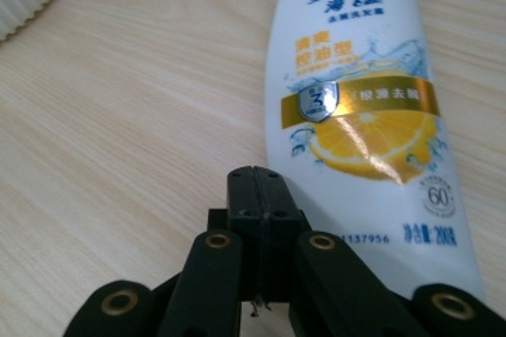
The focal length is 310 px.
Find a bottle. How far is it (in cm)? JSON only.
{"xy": [359, 150], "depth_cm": 10.2}
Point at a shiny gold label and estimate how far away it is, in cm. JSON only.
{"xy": [387, 93], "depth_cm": 10.2}
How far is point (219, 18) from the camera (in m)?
0.169
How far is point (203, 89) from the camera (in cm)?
15.2
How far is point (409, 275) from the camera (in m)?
0.077
